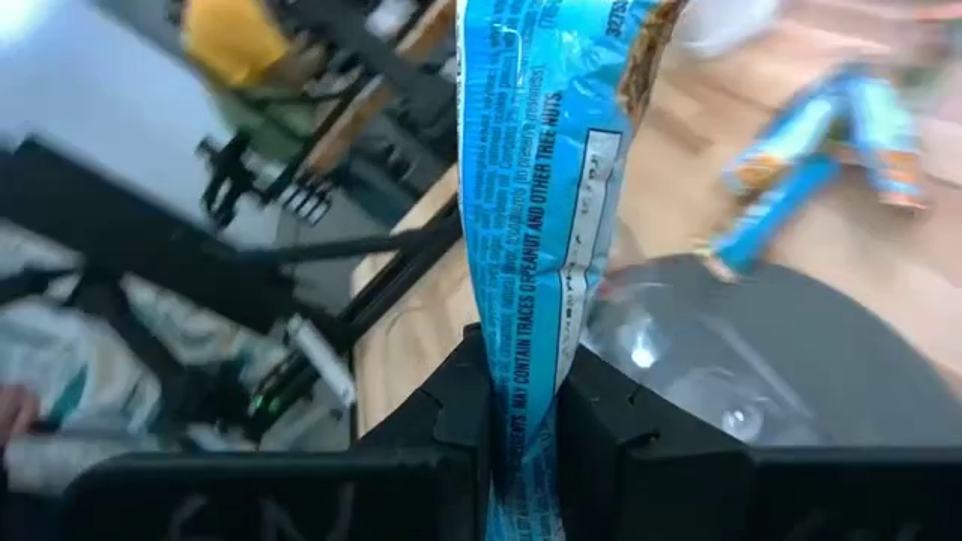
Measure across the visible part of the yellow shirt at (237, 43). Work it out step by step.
Real size ~ 33.4 cm
Opposite edges: (185, 43), (289, 43)
Apparent size = 289 - 185 = 104 px
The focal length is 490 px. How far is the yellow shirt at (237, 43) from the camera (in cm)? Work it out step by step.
Depth = focal length * real size / apparent size = 490 * 33.4 / 104 = 157.4 cm
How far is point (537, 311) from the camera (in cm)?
7.6
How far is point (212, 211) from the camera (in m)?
1.56
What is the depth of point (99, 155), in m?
2.95
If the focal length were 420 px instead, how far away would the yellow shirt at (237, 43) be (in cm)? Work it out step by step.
Depth = focal length * real size / apparent size = 420 * 33.4 / 104 = 134.9 cm
